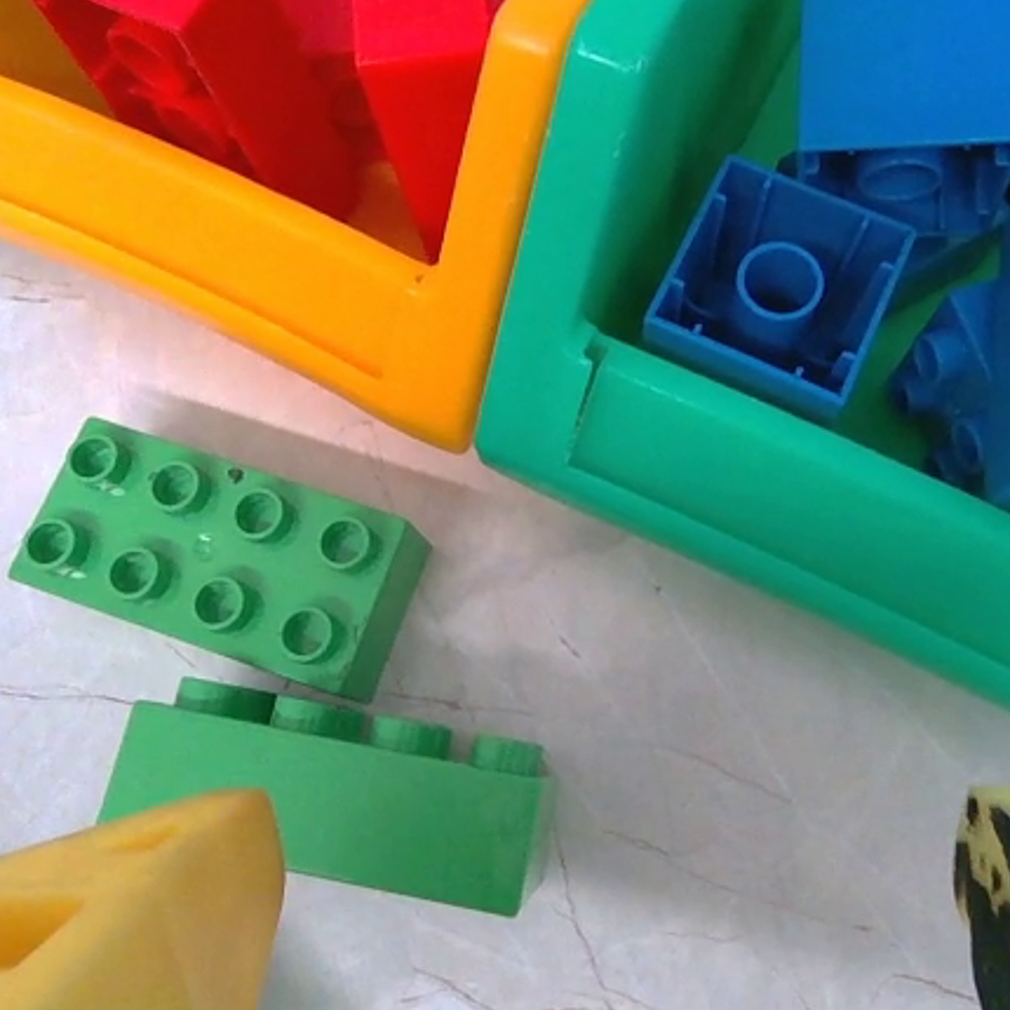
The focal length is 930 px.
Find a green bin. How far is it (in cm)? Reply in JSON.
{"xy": [849, 534], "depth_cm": 13.3}
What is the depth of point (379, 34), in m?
0.127
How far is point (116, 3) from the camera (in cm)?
13.0
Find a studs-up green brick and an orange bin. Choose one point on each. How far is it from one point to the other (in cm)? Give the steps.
Studs-up green brick: at (217, 553), depth ≈ 15.7 cm
Orange bin: at (217, 231), depth ≈ 14.9 cm
Offset across the image ≈ 5.3 cm
Depth offset = 15.7 - 14.9 = 0.8 cm
Straight-line distance = √(offset across the image² + depth offset²) = √(5.3² + 0.8²) = 5.4 cm
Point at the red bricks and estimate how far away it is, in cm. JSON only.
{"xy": [311, 43], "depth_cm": 16.5}
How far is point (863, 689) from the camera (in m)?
0.166
